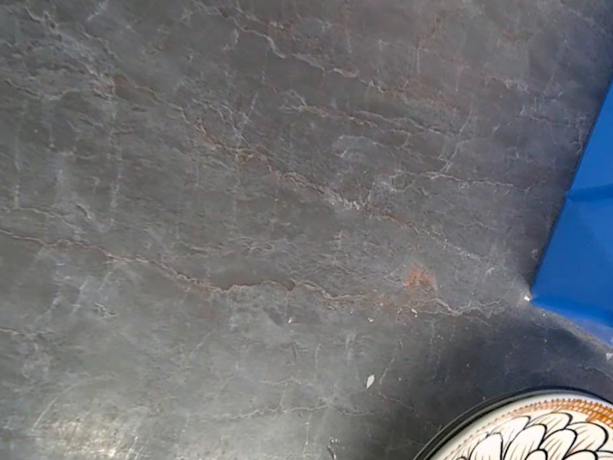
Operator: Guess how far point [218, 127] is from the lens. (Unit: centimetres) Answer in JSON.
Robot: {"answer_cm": 23.0}
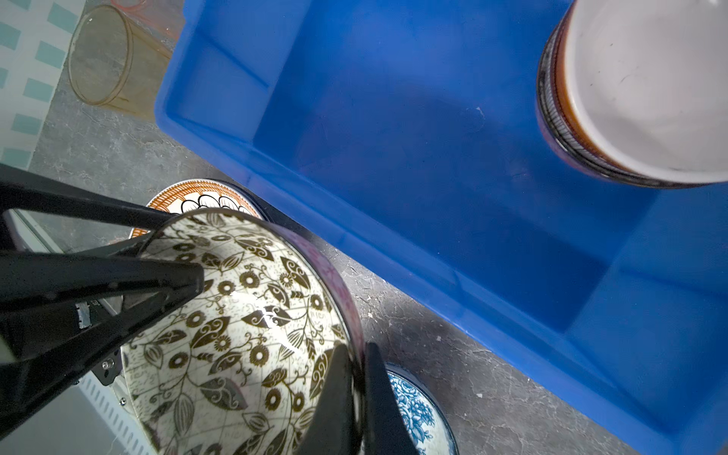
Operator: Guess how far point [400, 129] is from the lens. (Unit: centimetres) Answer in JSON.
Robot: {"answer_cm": 23.4}
